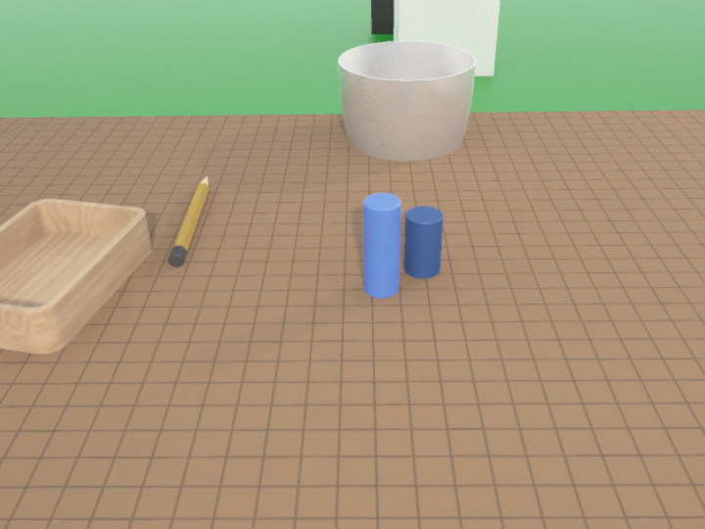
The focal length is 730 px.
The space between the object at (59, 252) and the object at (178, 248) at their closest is 16 millimeters.
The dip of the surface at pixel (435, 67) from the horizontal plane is 88°.
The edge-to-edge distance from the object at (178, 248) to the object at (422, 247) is 142 millimeters.
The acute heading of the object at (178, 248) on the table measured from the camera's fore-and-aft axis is 0°.
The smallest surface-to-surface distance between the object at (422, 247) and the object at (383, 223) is 12 millimeters.
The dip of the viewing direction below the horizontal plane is 32°.
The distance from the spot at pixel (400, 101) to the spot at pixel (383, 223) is 199 millimeters.
